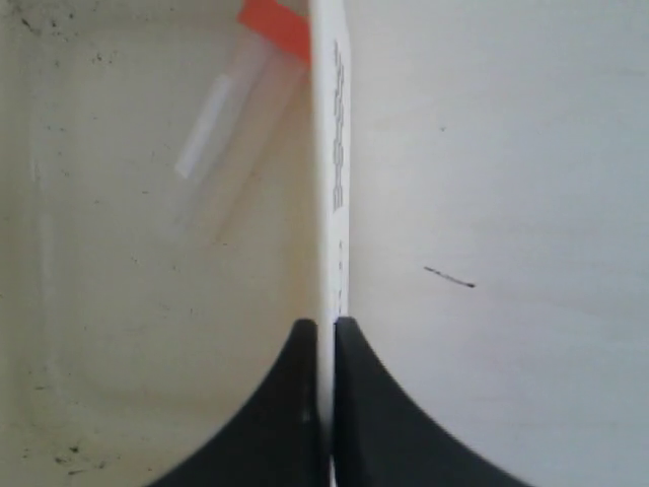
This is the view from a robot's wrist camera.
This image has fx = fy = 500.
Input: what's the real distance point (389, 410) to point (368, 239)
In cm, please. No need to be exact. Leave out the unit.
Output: 14
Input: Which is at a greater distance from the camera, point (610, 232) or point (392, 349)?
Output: point (392, 349)
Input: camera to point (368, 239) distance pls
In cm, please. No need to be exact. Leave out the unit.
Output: 21
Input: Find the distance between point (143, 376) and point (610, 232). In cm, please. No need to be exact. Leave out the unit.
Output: 20
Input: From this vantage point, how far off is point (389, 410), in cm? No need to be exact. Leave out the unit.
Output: 8
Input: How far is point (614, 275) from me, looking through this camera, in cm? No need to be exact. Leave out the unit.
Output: 18
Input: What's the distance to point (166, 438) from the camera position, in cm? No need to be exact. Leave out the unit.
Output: 22
